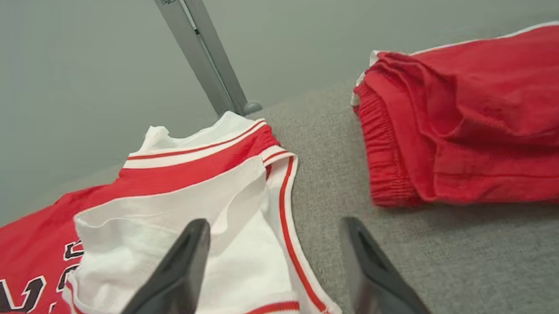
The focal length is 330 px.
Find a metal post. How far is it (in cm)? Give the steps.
Position in the image: (189, 29)
Opposite edges: (179, 46), (214, 27)
Apparent size = √((214 − 179)² + (46 − 27)²) = 40 px
Actual size ≈ 7.3 cm
Distance from the camera = focal length × actual size ÷ apparent size = 330 × 7.3 ÷ 40 = 60.2 cm
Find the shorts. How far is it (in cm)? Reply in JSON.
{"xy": [515, 116], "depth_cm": 13.0}
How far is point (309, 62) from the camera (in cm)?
62.5
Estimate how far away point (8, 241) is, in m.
0.323
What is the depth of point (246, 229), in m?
0.177
